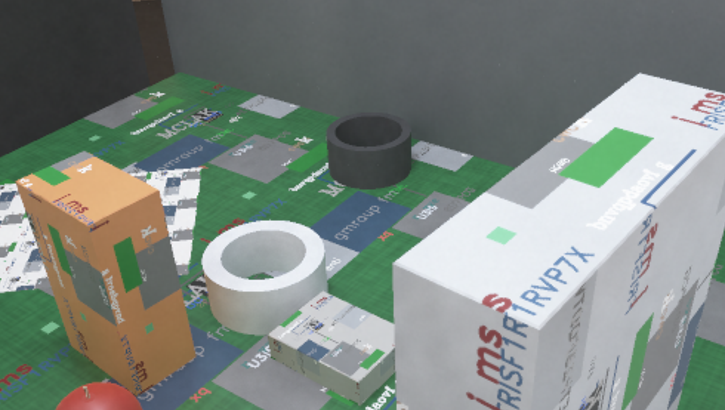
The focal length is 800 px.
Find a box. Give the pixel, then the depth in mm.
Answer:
[336, 347], 635 mm

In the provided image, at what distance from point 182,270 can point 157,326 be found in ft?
0.510

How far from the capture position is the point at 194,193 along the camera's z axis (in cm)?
90.0

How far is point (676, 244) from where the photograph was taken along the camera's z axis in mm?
343

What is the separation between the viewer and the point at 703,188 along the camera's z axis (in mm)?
346

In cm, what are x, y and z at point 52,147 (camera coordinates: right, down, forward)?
(-38.7, -7.1, 101.0)

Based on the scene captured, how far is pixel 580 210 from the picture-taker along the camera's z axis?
29.9 centimetres

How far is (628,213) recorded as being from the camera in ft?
0.971

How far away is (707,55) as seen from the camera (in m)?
0.733

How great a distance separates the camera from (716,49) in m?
0.726

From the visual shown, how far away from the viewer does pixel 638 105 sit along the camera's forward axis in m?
0.371

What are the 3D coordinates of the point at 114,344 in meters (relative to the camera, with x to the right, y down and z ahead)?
(-0.191, 0.108, 0.616)
